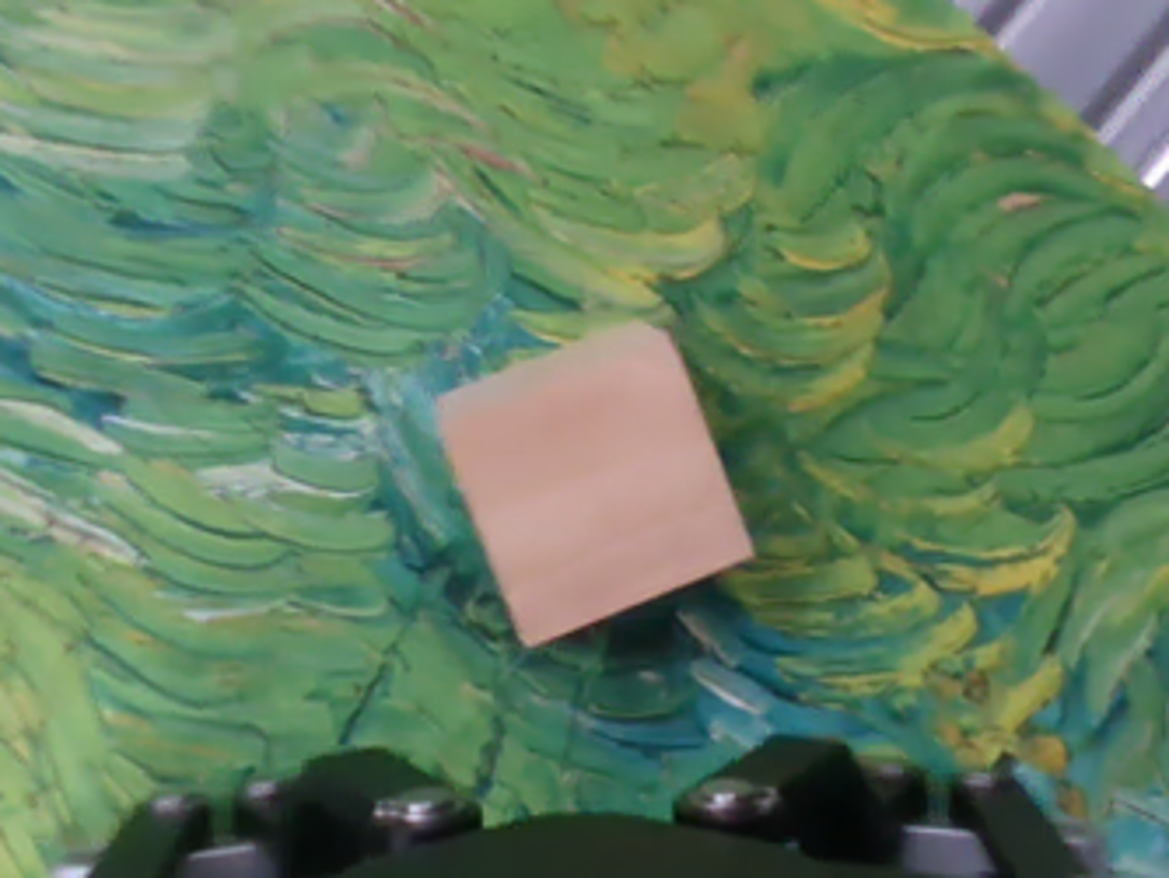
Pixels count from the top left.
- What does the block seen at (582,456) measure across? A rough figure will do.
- roughly 6 cm
